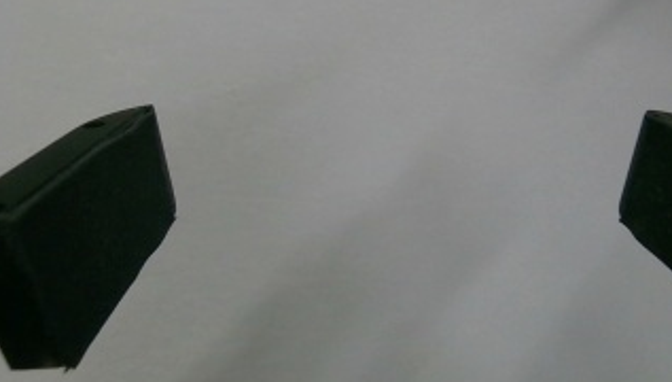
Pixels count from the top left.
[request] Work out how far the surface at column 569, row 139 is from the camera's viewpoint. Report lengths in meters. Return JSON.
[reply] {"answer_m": 0.18}
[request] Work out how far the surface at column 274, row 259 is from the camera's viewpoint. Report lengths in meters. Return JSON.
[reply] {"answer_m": 0.16}
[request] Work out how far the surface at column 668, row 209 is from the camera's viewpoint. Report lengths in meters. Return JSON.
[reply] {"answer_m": 0.08}
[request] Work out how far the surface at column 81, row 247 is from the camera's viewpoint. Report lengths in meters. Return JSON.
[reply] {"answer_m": 0.07}
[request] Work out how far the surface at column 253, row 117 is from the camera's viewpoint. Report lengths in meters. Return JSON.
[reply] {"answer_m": 0.18}
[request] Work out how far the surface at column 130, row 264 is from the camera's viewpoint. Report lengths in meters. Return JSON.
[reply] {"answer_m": 0.08}
